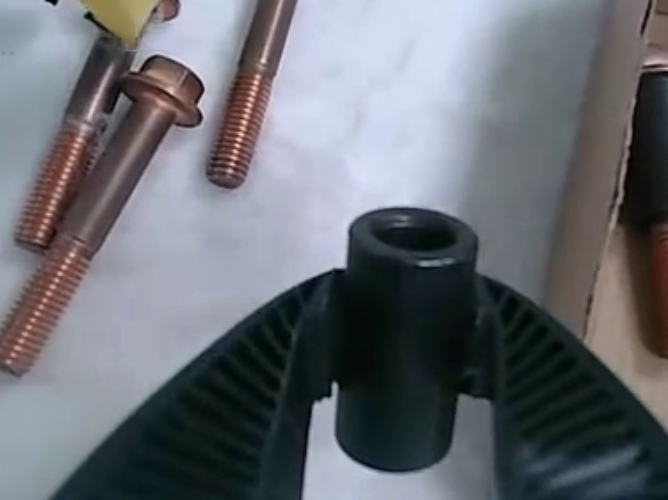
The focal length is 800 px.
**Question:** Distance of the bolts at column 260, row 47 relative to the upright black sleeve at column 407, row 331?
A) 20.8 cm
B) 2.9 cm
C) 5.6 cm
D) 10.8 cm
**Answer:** D) 10.8 cm

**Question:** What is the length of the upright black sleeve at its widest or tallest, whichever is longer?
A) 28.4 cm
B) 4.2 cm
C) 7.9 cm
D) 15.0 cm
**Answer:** B) 4.2 cm

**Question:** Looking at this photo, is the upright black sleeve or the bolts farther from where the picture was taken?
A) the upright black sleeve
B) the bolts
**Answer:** B) the bolts

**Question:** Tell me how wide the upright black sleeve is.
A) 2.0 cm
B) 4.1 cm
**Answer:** A) 2.0 cm

